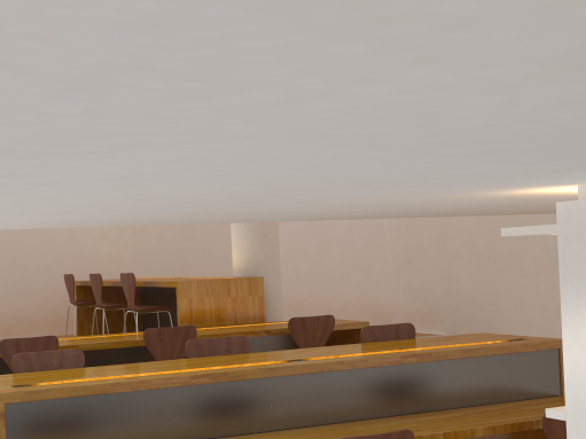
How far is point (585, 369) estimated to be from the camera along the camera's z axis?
5.73 feet

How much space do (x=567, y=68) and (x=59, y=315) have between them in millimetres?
11097

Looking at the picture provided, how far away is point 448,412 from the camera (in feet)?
17.4

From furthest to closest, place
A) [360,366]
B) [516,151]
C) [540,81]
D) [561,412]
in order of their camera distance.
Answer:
[360,366] → [561,412] → [516,151] → [540,81]

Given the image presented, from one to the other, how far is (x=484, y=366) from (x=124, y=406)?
79.7 inches

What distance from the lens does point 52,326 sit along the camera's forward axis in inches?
442

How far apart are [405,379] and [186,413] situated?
4.00ft

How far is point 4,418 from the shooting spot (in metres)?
4.32

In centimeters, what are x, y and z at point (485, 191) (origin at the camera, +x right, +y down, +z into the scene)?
(35, -5, 187)

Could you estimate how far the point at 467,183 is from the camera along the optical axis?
1618mm

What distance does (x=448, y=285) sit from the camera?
30.0 ft

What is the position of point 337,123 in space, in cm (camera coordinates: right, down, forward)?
(3, -7, 80)

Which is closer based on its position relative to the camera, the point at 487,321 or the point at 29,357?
the point at 29,357

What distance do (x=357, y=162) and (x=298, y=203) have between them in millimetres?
821

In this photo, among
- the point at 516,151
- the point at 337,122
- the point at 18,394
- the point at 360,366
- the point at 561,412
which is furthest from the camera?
the point at 360,366

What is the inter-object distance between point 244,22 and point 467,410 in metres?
5.07

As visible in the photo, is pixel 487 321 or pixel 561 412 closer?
pixel 561 412

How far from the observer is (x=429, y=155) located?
1102 mm

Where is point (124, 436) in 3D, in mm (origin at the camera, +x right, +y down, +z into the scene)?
(-768, 988, 4574)

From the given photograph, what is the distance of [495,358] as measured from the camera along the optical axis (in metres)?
5.55

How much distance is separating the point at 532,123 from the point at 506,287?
775 cm

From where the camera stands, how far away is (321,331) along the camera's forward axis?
748 cm

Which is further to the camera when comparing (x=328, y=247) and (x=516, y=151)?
(x=328, y=247)
